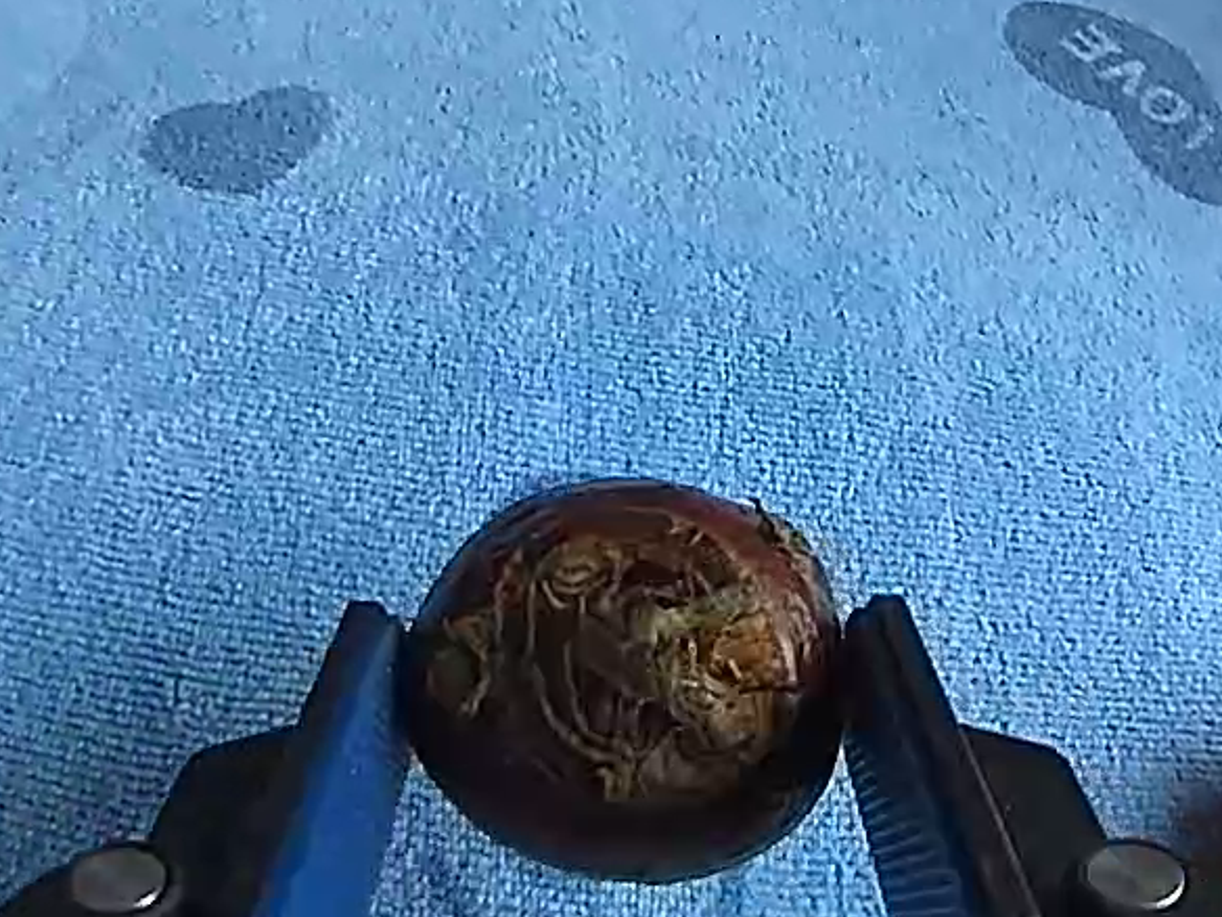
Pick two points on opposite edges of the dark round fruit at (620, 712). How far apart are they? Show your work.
True size ≈ 3.8 cm
Edge pixels: (620, 480), (620, 882)
Apparent size = 882 - 480 = 402 px
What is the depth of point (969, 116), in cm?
27.7
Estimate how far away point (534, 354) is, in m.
0.200
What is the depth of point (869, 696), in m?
0.106
